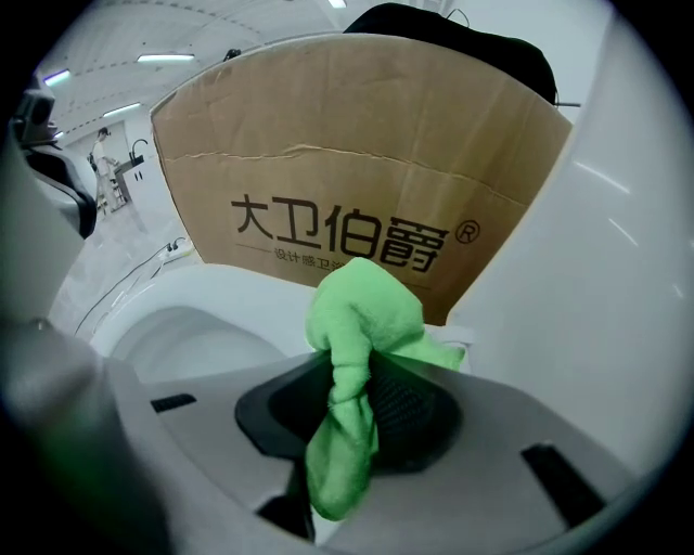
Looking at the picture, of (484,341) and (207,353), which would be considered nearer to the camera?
(484,341)

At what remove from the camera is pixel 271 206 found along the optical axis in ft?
0.728

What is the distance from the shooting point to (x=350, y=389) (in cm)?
8.8

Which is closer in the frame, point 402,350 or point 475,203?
point 402,350

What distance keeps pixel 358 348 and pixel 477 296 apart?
4.12 inches

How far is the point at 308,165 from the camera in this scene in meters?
0.173

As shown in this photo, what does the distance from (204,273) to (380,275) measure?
0.210 metres

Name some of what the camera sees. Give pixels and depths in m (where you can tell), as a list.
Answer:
- bowl [172, 325]
- cloth [354, 325]: 0.099 m

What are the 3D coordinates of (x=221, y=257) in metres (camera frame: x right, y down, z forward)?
(-0.313, -0.040, 0.341)

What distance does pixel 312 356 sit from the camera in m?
0.096

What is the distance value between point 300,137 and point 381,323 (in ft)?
0.677

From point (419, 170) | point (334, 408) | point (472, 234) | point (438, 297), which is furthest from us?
point (438, 297)

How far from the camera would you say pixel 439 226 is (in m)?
0.187

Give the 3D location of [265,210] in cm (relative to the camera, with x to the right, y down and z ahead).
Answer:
(-13.1, -9.8, 22.9)

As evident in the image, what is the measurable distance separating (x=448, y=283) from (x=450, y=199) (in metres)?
0.133

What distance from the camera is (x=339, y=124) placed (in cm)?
13.4

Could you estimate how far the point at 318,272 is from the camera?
0.957 ft

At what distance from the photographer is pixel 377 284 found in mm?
109
